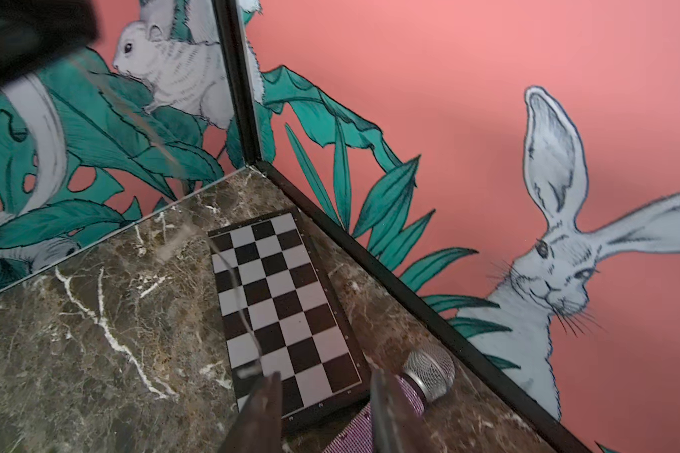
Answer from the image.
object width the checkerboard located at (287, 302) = 5.5 inches
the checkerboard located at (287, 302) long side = 10.6 inches
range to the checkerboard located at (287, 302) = 16.8 inches
